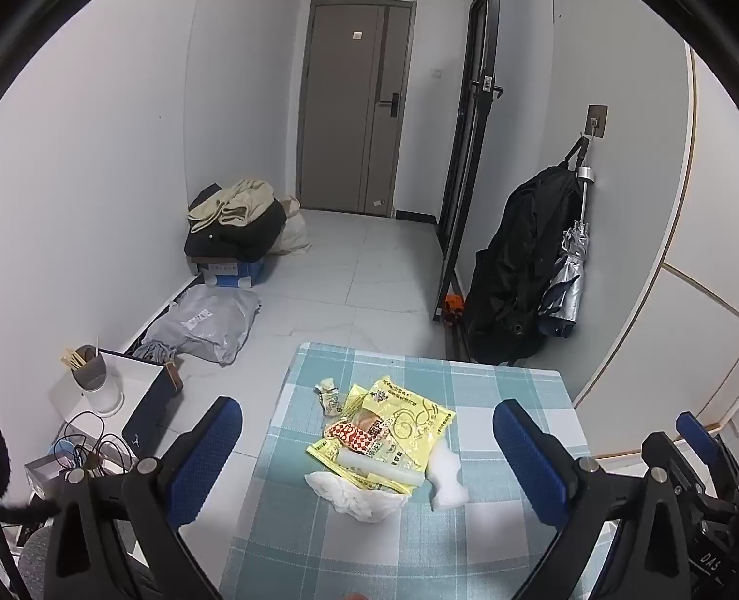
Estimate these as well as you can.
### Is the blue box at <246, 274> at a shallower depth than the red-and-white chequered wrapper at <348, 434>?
no

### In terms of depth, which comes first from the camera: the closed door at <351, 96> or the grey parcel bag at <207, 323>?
It looks like the grey parcel bag is nearer.

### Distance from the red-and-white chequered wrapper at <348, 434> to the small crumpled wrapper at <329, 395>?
Looks like 7.6 centimeters.

